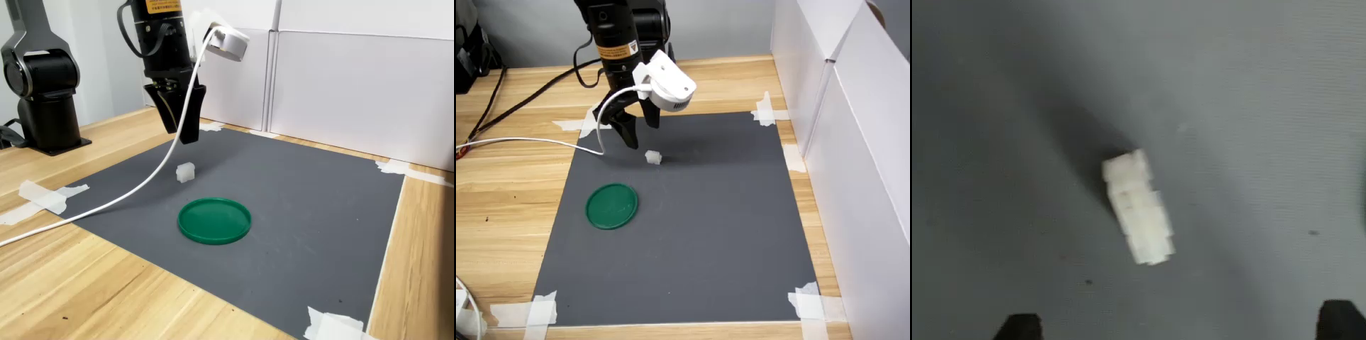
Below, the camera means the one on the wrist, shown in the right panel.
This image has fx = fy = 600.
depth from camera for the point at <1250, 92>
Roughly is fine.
18 centimeters.
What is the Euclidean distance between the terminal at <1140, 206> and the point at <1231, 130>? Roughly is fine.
4 centimeters.
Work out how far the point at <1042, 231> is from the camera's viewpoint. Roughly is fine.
19 centimeters.
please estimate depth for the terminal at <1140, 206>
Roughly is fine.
16 centimeters.
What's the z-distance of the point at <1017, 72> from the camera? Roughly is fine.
17 centimeters.
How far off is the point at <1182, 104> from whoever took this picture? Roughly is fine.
18 centimeters.
